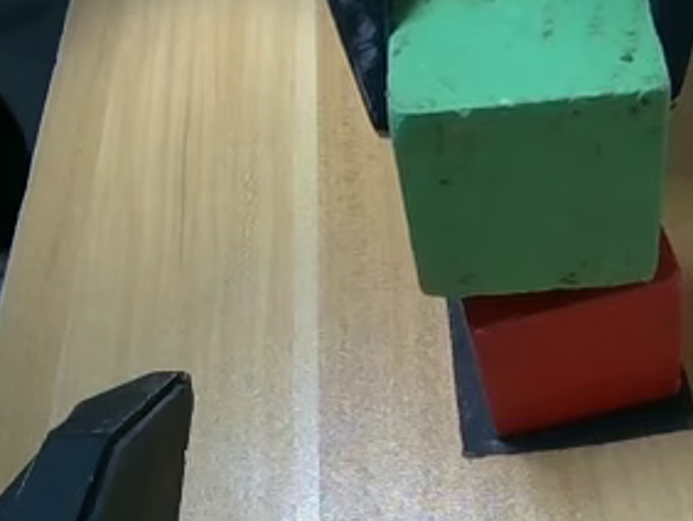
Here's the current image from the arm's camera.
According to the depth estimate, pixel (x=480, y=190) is fifteen centimetres from the camera.
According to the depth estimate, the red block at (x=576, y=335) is nineteen centimetres from the camera.
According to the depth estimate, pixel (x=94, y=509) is nine centimetres from the camera.
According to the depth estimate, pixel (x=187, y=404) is twelve centimetres from the camera.
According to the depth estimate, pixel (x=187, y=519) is twenty-one centimetres from the camera.
